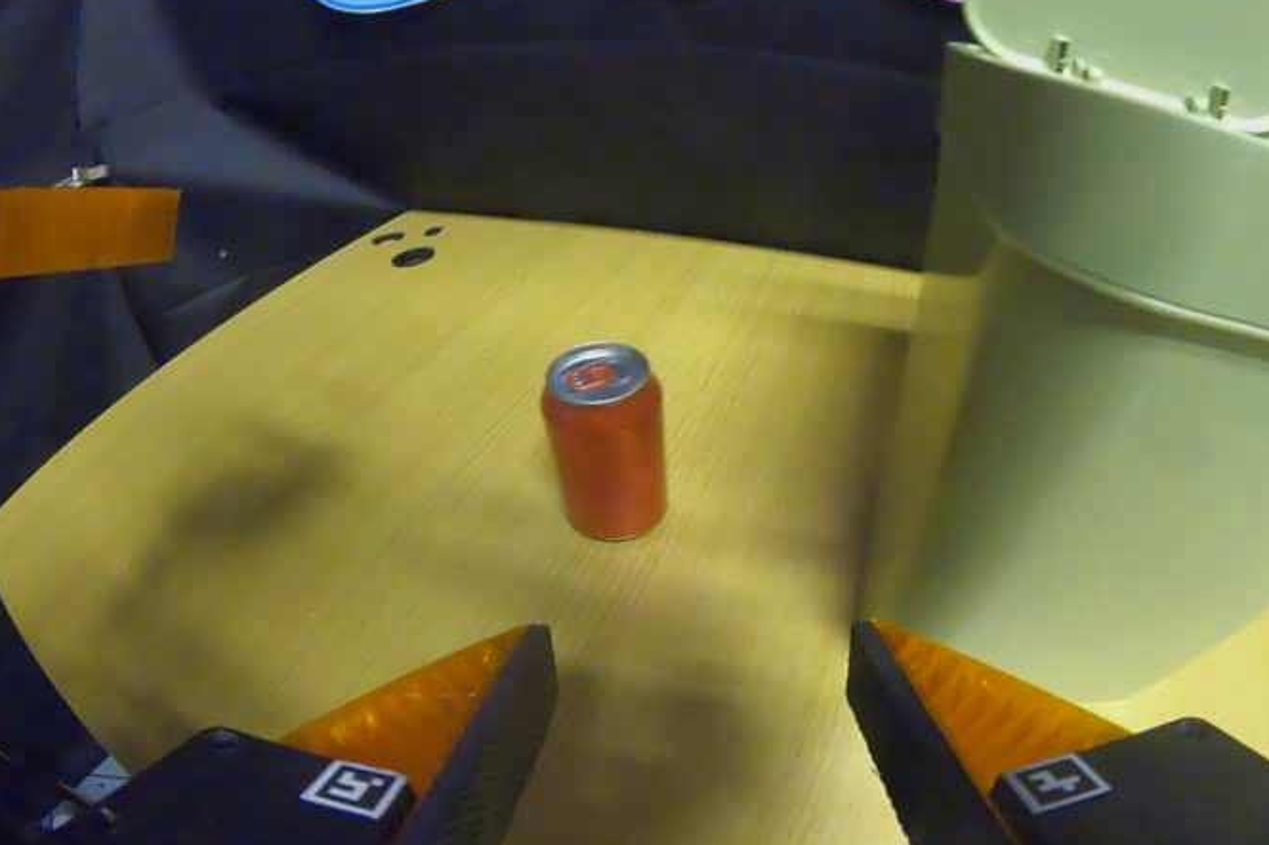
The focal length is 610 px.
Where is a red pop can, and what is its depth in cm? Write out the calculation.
Position in the image: (598, 382)
Endpoints: (551, 444), (660, 439)
Size in pixels = sqrt((660 - 551)^2 + (444 - 439)^2) = 109 px
True size: about 5.5 cm
Depth = focal length * true size / size in pixels = 610 * 5.5 / 109 = 30.8 cm
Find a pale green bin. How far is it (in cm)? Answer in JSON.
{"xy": [1208, 334], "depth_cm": 10.2}
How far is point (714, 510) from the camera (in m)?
0.366
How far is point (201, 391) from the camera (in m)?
0.444
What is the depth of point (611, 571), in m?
0.327
